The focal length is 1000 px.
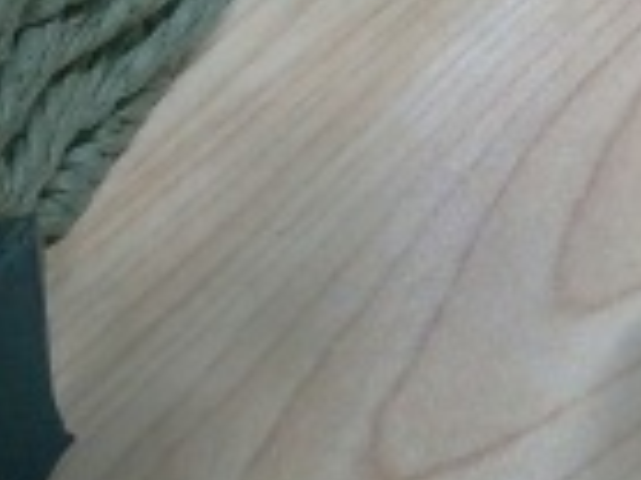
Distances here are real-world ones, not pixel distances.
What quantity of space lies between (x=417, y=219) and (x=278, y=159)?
0.059 ft

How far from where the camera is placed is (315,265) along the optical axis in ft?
0.371

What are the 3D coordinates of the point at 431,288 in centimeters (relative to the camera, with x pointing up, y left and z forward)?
(-0.5, -1.2, 11.2)

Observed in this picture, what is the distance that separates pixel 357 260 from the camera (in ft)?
0.372

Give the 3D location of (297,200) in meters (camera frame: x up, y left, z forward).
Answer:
(0.005, 0.003, 0.117)

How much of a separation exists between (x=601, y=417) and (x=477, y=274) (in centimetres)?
2.0

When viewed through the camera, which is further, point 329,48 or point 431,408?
point 329,48

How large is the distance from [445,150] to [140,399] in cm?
4.6

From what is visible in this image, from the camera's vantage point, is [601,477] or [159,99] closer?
[601,477]

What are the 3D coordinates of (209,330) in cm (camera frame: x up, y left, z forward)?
(-1.0, 1.2, 10.9)

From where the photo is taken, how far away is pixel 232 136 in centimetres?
12.1

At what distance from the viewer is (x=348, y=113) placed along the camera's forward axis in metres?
0.123

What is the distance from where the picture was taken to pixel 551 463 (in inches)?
4.05

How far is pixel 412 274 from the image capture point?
0.370 ft

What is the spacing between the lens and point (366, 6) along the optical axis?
0.429ft

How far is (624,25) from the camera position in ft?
0.427

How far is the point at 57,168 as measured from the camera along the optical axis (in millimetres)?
107
